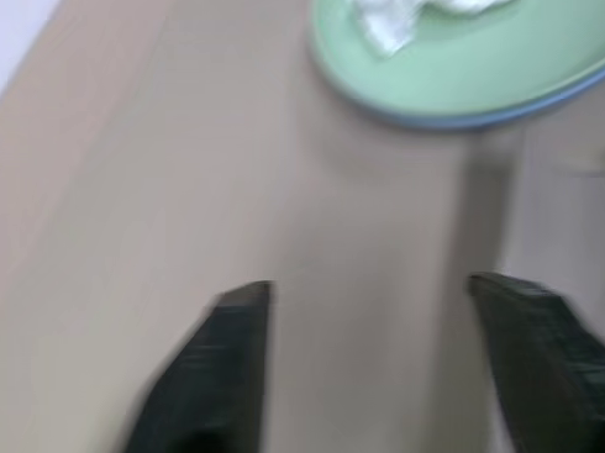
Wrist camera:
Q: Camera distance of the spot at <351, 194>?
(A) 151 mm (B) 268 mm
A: B
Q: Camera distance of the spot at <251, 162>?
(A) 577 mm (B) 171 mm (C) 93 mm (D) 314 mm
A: D
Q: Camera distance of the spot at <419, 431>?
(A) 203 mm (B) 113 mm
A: A
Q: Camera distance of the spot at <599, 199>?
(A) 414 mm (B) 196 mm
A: B
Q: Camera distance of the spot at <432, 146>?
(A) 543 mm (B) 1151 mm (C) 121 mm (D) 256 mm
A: D
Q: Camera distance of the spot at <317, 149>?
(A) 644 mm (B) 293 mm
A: B
